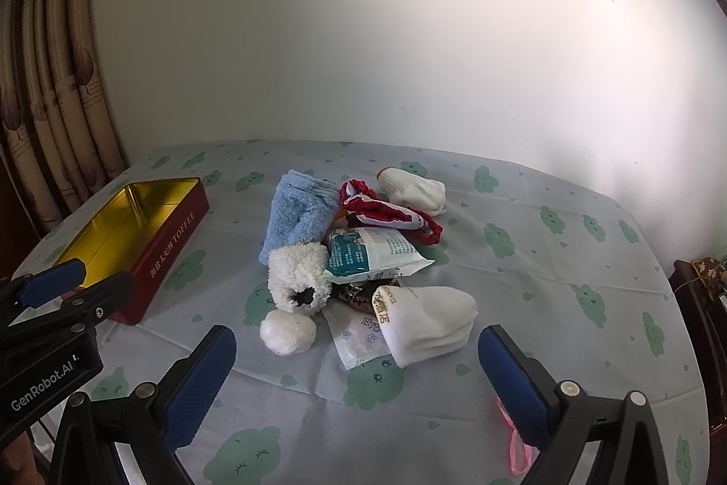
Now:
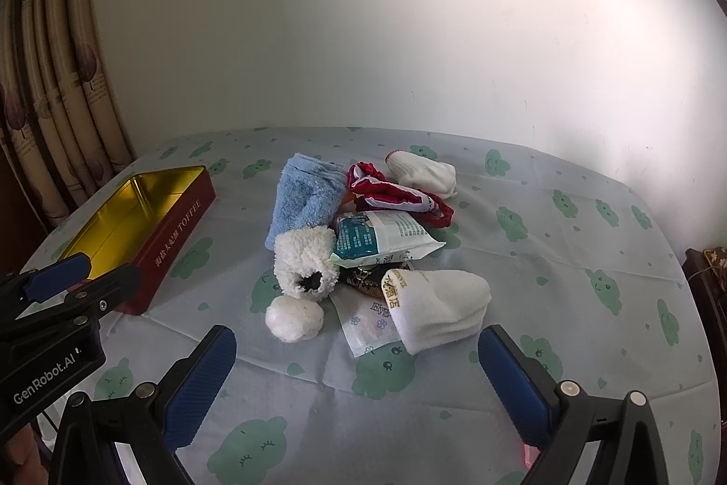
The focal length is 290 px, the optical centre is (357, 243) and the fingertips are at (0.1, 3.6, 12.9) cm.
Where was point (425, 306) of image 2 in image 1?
[413, 321]
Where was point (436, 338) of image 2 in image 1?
[424, 352]
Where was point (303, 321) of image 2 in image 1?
[296, 335]
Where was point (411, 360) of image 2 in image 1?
[400, 372]
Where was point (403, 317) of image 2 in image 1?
[393, 331]
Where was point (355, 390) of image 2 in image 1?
[346, 401]
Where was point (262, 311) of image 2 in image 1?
[256, 324]
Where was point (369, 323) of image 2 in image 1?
[360, 337]
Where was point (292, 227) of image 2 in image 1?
[286, 243]
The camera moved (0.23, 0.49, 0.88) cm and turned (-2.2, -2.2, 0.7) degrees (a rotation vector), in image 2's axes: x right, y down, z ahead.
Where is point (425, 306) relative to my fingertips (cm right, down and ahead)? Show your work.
Match in image 1: (413, 321)
Lens distortion: small
Without the rotation = (413, 321) rotated by (2.2, 2.2, -0.7) degrees = (425, 309)
Disparity in y = 309 − 306 = 3 px, too small to triangulate
Depth ≈ 19.8 cm
Right of the camera ≈ 4.8 cm
Down from the camera ≈ 4.4 cm
Offset = (right, down, depth) − fingertips = (4.8, 4.4, 19.8) − (0.1, 3.6, 12.9) = (4.7, 0.8, 6.9) cm
Would the fingertips close on that exact spot? no
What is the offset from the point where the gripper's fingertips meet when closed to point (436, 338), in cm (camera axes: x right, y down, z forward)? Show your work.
Match in image 1: (424, 352)
Lens distortion: small
Without the rotation = (424, 352) rotated by (2.2, 2.2, -0.7) degrees = (436, 340)
Disparity in y = 340 − 338 = 2 px, too small to triangulate
Depth ≈ 19.7 cm
Right of the camera ≈ 5.8 cm
Down from the camera ≈ 6.9 cm
Offset = (right, down, depth) − fingertips = (5.8, 6.9, 19.7) − (0.1, 3.6, 12.9) = (5.7, 3.3, 6.8) cm
Would the fingertips close on that exact spot? no
